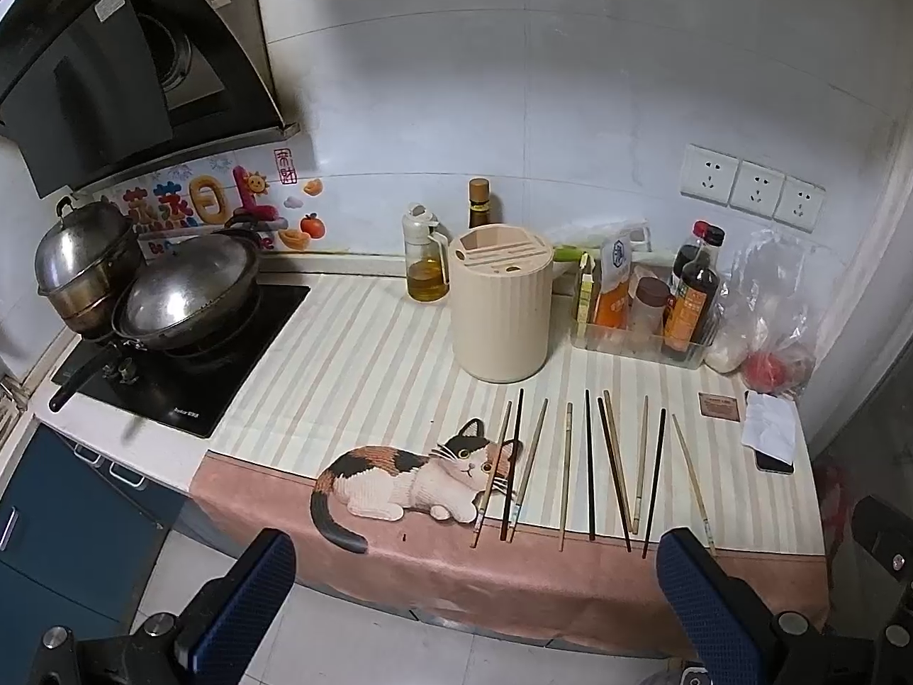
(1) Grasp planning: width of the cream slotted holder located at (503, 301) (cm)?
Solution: 14.0
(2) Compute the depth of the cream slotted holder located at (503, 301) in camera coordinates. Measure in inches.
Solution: 21.7
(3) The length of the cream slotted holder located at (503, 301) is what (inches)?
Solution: 9.4
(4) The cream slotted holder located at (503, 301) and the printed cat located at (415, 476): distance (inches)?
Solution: 10.2
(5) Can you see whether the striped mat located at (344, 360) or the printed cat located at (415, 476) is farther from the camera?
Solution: striped mat
